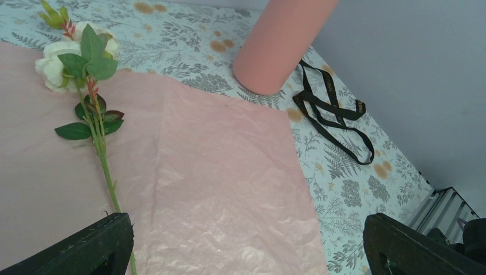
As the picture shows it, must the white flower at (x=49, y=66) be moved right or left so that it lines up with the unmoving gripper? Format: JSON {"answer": "right"}
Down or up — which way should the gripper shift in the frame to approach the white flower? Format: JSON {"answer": "up"}
